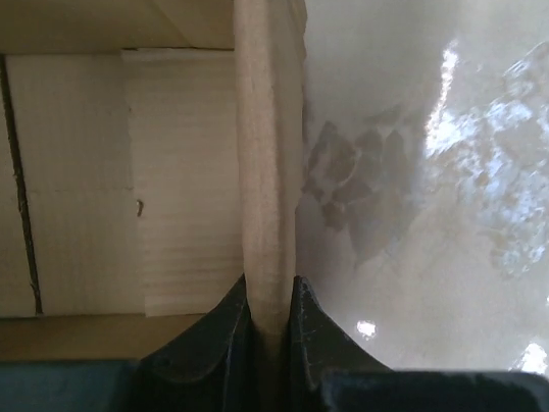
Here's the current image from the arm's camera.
**Question:** Depth reading at the surface at (527,117)? Tell me briefly.
**Answer:** About 20.1 cm from the camera.

**Question:** Measure the cardboard wall at pixel (267,153) to the surface at (186,196), straight line. Tell me briefly.
**Answer:** It comes to 16.0 cm.

**Question:** Please determine how far apart the surface at (318,234) and the surface at (285,237) are. Tell me briefly.
**Answer:** Roughly 16.1 cm.

**Question:** Checking: how far is the surface at (486,69) from the surface at (527,117)? Tell me briefly.
**Answer:** Roughly 3.3 cm in a straight line.

**Question:** I'm wondering how far the surface at (130,311) is from the surface at (540,174). Tell me briefly.
**Answer:** Around 26.2 cm, point to point.

